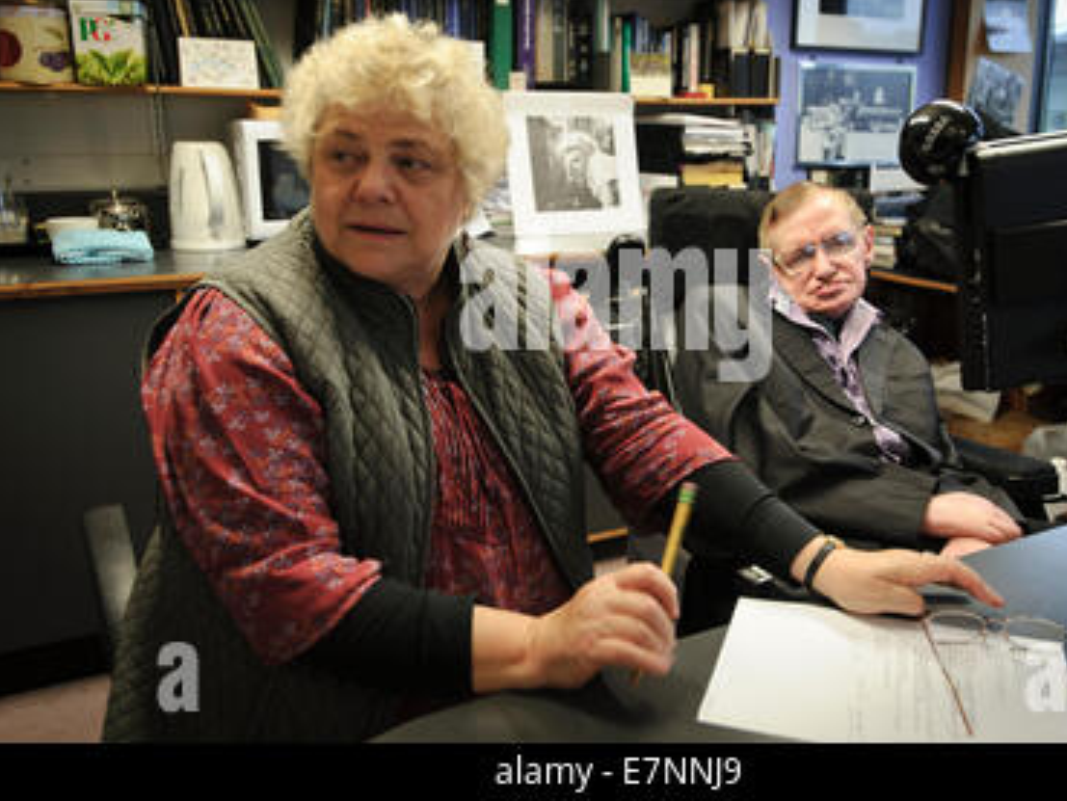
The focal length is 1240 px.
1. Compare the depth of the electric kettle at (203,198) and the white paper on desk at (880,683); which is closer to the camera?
white paper on desk
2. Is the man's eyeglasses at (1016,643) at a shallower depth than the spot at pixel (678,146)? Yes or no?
Yes.
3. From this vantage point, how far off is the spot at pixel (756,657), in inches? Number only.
42
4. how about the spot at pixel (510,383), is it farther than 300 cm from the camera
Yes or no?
No.
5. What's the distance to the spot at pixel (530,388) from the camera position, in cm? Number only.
131
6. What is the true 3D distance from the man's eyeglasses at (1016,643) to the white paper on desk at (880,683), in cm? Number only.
14
